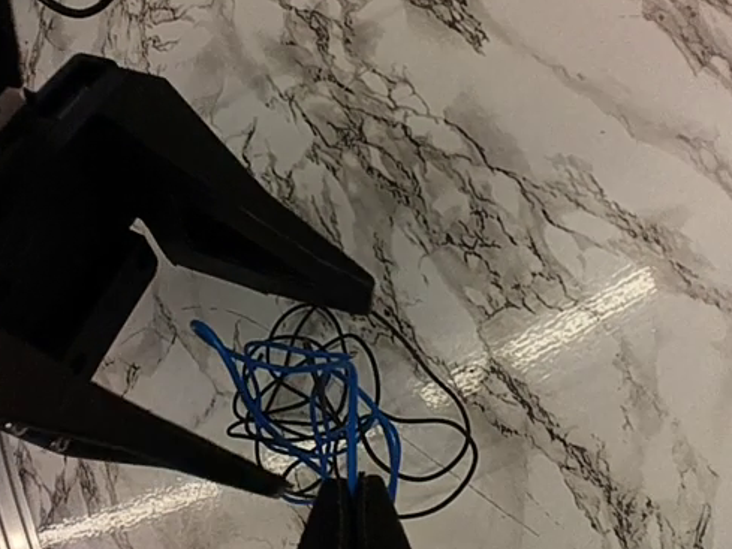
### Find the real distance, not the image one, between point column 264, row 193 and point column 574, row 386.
Around 16.3 centimetres, point to point.

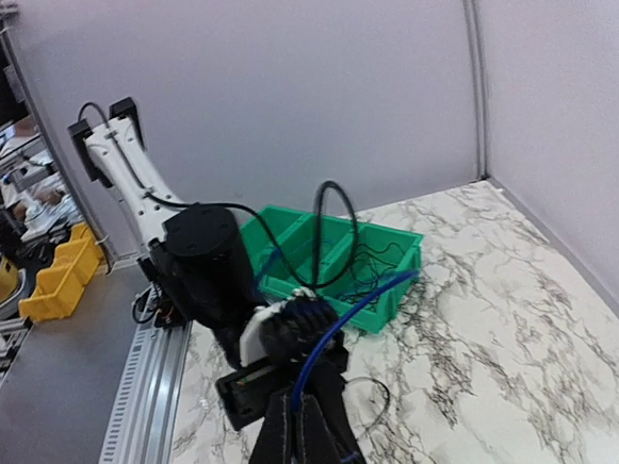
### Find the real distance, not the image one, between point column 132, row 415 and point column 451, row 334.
Around 51.5 centimetres, point to point.

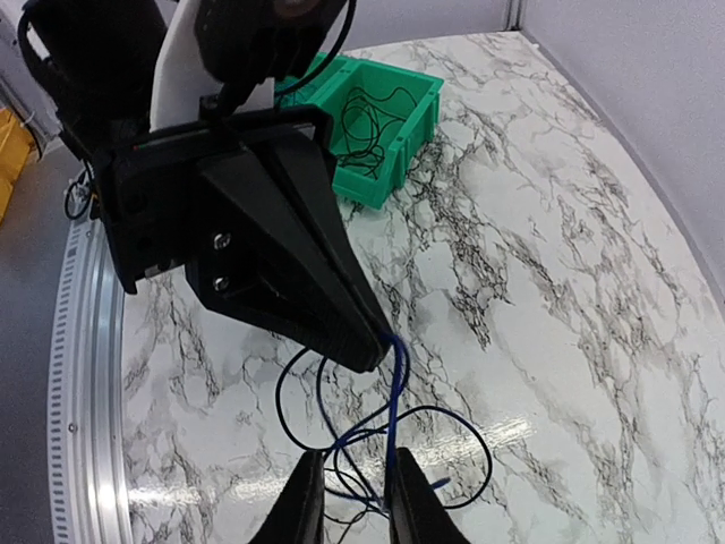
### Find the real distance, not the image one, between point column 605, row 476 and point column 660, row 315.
Around 18.8 centimetres, point to point.

